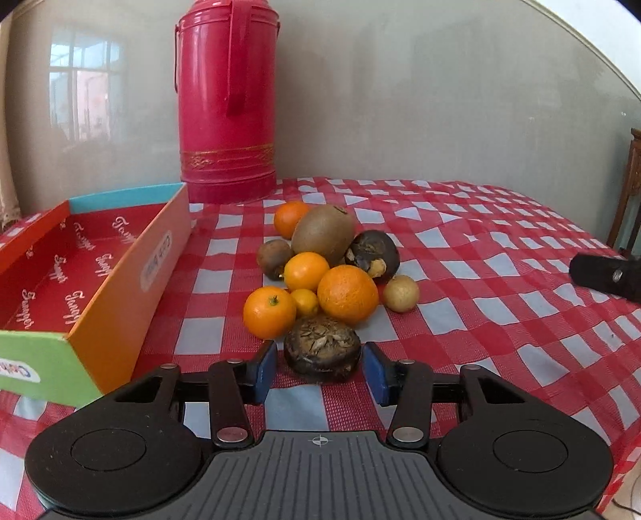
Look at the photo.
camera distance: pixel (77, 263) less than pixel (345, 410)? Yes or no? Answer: no
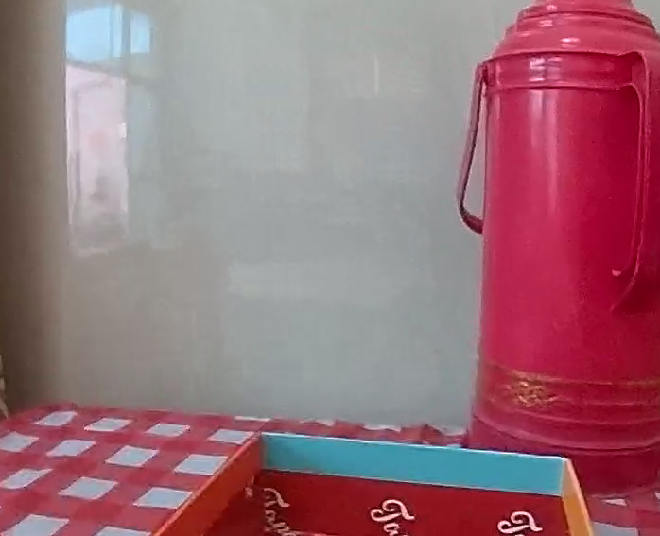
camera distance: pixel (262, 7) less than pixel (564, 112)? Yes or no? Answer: no
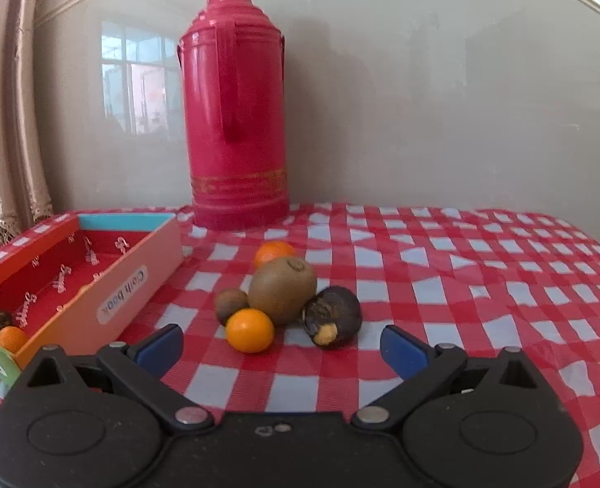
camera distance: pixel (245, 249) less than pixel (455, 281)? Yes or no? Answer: no
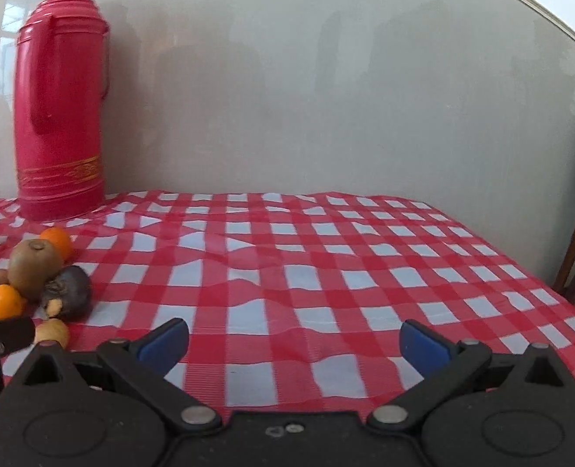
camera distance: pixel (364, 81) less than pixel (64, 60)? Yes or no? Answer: no
